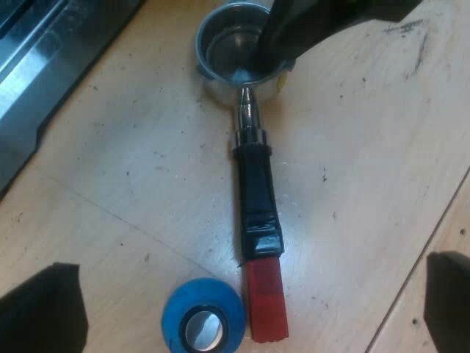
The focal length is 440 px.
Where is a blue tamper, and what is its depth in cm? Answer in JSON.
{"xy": [203, 320], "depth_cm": 21.0}
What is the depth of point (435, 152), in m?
0.32
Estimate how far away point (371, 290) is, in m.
0.29
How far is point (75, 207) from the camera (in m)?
0.29
